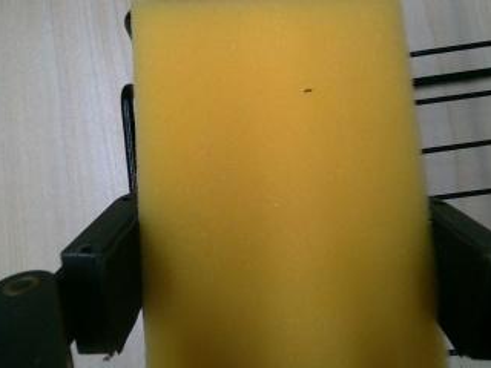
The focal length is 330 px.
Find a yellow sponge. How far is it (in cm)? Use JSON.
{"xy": [280, 184], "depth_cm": 6.9}
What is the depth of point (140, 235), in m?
0.079
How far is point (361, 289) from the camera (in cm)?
6.9
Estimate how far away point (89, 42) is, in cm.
16.3
